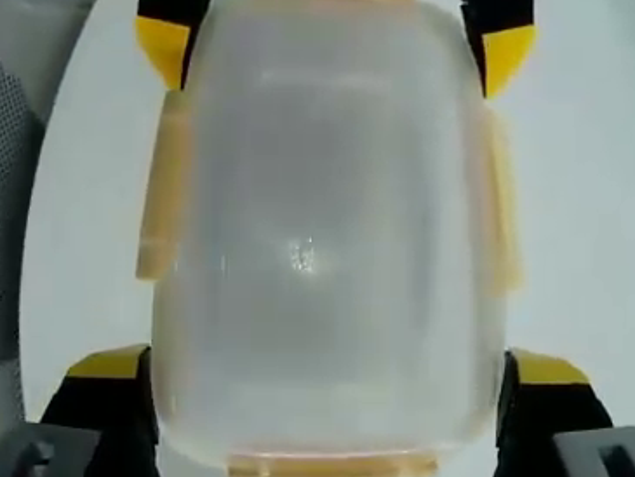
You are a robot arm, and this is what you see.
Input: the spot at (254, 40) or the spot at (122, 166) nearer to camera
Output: The spot at (254, 40).
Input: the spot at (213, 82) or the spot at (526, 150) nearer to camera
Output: The spot at (213, 82).
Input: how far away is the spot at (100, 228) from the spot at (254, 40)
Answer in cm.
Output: It comes to 12.5 cm.
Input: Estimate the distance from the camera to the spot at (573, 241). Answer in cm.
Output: Roughly 19.0 cm from the viewpoint.
